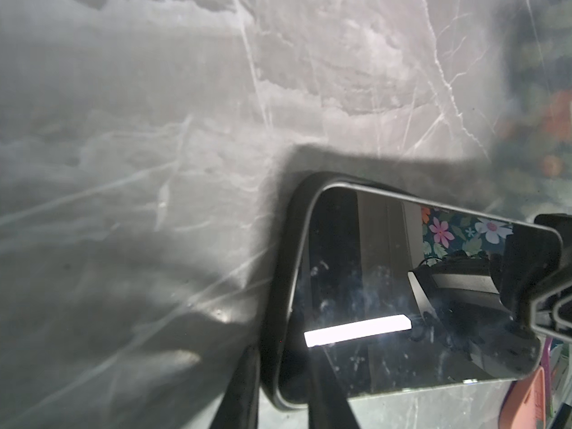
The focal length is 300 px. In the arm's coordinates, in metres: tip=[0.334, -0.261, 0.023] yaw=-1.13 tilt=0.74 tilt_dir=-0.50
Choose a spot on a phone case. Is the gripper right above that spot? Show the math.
Phone case: at (283, 264)
Where the gripper would land: (281, 363)
Offset right in the picture ≈ 0.005 m
Offset up in the picture ≈ 0.027 m
Picture right, in the arm's axes = (cos(yaw), sin(yaw)) = (cos(-1.13), sin(-1.13)) = (0.427, -0.904)
Picture up, in the arm's axes = (-sin(yaw), cos(yaw)) = (0.904, 0.427)
Move = offset right × picture right + offset up × picture up = 0.005 × (0.427, -0.904) + 0.027 × (0.904, 0.427) = (0.027, 0.007) m
Goal = tip + move = (0.334, -0.261) + (0.027, 0.007) = (0.361, -0.254) m
Length of the move = √(0.027² + 0.007²) = 0.028 m
Lined up (within 0.02 m)? 0.028 ≥ 0.02, so no
